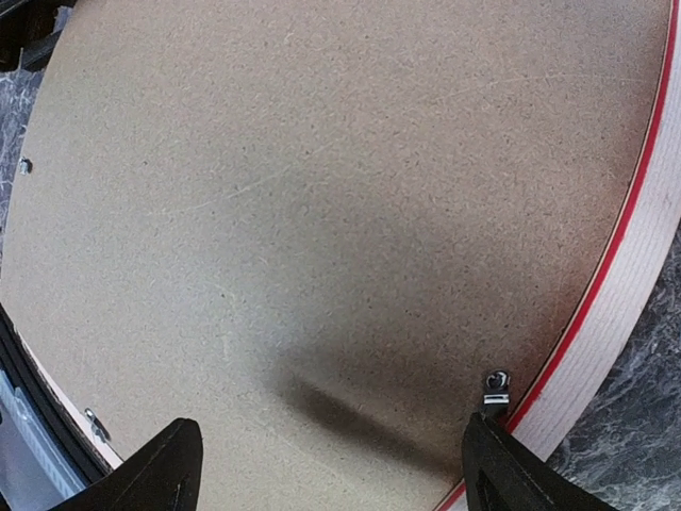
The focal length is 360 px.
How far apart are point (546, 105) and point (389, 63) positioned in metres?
0.051

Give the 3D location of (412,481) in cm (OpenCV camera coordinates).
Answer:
(2.8, 7.7, 10.7)

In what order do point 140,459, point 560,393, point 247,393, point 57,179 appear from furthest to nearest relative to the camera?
point 57,179, point 247,393, point 560,393, point 140,459

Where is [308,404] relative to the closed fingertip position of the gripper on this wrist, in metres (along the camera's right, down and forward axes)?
(-0.008, -0.001, 0.024)

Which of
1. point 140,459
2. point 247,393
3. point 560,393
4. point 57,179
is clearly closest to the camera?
point 140,459

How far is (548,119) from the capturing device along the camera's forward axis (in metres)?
0.090

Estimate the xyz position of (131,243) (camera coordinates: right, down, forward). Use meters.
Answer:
(-0.087, -0.006, 0.142)

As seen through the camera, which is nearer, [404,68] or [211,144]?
[404,68]

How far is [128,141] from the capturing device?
142 mm

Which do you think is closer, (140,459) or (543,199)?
(140,459)

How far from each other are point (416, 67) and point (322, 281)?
7.4 cm

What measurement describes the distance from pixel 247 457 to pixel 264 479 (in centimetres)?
1.2

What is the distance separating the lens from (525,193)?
94 mm

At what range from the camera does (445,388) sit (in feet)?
0.338

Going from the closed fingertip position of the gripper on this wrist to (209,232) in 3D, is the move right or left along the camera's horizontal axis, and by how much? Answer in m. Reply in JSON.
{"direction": "left", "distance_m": 0.045}

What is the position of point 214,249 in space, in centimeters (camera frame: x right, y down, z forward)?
(-4.2, -0.2, 12.7)

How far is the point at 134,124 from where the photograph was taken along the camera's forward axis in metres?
0.140

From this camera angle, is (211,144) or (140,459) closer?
(140,459)

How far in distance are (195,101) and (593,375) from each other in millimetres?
167

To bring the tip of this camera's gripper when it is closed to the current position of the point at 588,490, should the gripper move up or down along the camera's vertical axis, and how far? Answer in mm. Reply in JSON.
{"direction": "down", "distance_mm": 35}

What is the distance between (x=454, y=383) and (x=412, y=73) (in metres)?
0.096

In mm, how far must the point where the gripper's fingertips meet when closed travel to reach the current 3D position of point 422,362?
36

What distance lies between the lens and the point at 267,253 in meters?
0.120

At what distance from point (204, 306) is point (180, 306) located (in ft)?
0.042

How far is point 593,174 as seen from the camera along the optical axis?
86 mm

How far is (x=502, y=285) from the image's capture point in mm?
97

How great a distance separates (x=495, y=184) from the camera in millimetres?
96
